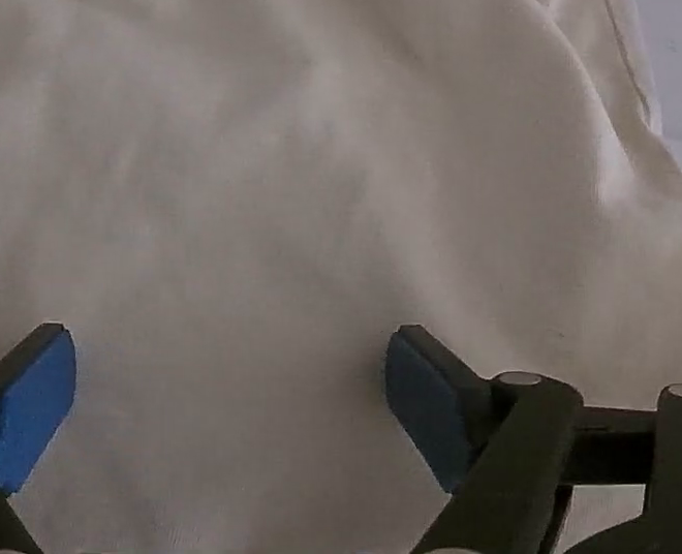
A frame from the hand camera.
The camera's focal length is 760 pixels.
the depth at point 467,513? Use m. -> 0.070 metres
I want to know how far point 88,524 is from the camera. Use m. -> 0.144 metres
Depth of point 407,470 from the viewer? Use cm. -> 15.6 centimetres
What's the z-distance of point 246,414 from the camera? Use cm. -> 15.8 centimetres
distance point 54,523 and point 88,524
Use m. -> 0.007 metres
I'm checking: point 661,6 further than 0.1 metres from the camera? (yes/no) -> yes
